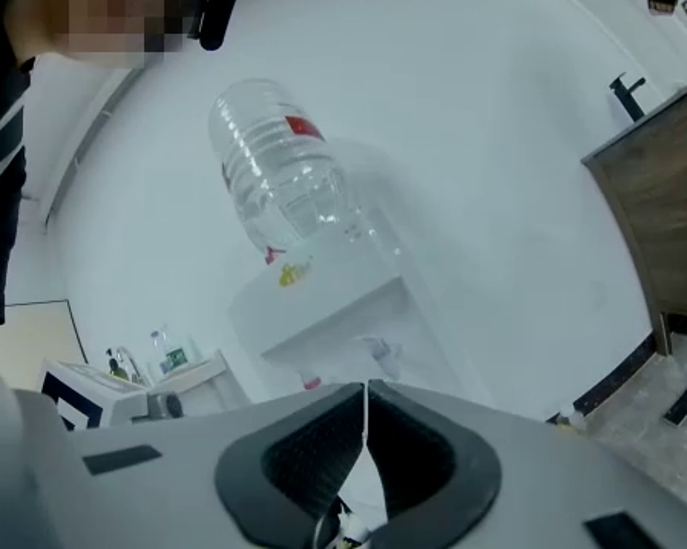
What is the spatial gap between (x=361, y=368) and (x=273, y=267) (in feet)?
0.622

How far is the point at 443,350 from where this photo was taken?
0.862ft

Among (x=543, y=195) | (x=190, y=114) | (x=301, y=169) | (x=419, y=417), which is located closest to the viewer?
(x=419, y=417)

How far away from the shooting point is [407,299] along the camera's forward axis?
285 mm

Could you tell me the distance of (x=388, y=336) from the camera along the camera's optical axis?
1.025 ft

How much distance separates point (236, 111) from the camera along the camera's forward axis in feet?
1.374

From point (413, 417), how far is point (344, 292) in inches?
9.03

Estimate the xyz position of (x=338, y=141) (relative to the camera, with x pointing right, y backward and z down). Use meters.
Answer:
(-0.022, -0.638, -0.399)

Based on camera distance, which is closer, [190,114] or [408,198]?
[408,198]

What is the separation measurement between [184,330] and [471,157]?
3.799 feet

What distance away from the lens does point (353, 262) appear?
0.954ft

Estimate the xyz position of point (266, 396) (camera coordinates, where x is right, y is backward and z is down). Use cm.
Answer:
(-26.3, -71.6, 40.6)

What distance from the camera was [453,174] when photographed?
54.8cm

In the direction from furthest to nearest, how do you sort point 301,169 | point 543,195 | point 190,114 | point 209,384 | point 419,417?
point 190,114, point 209,384, point 543,195, point 301,169, point 419,417

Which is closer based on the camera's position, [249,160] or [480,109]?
[249,160]

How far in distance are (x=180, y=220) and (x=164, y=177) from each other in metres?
0.267

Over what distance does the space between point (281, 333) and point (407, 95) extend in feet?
2.381

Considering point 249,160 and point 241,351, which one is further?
point 241,351

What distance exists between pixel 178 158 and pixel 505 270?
129.1 centimetres

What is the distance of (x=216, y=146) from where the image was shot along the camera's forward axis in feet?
1.454

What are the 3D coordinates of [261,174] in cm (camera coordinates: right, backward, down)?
(-15.1, -39.1, -18.0)

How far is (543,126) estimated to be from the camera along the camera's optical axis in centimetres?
46.0

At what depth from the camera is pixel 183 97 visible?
2.803ft
